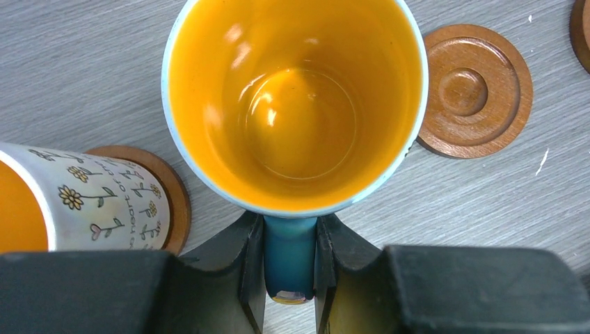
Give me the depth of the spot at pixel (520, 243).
From where the picture was taken, the spot at pixel (520, 243) is about 24.5 cm away.
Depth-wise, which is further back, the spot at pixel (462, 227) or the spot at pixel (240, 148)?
From the camera's viewpoint, the farther of the spot at pixel (462, 227) and the spot at pixel (240, 148) is the spot at pixel (462, 227).
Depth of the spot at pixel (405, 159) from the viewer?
From the lens, the spot at pixel (405, 159) is about 24.6 cm away.
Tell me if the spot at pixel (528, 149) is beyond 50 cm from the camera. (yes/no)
no
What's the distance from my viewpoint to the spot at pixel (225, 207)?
From where the picture was taken, the spot at pixel (225, 207) is about 23.9 cm away.
